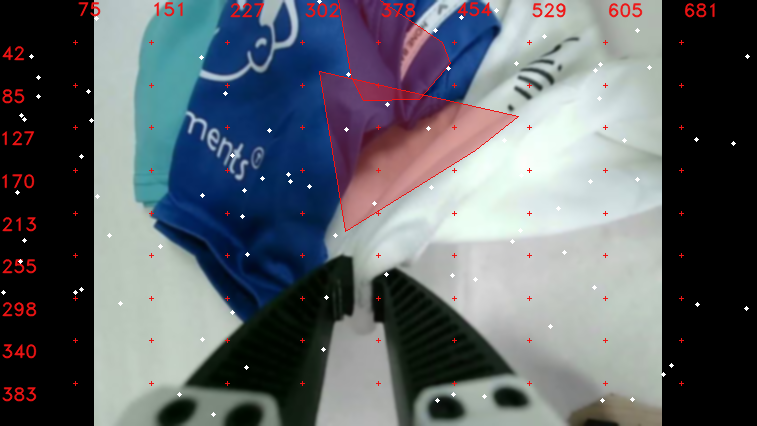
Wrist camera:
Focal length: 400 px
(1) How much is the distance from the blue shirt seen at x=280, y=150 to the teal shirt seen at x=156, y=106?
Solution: About 12.2 centimetres
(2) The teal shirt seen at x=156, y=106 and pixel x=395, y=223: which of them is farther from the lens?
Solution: The teal shirt seen at x=156, y=106
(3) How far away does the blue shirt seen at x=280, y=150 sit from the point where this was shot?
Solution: About 20.6 centimetres
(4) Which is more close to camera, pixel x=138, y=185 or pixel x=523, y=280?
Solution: Pixel x=523, y=280
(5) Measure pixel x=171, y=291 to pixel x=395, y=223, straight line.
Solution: About 23.9 centimetres
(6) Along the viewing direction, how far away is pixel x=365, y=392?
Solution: About 24.5 centimetres
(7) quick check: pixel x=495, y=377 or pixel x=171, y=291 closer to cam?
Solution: Pixel x=495, y=377
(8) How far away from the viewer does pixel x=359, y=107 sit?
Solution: About 18.1 centimetres
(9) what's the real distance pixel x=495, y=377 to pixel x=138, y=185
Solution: About 28.9 centimetres
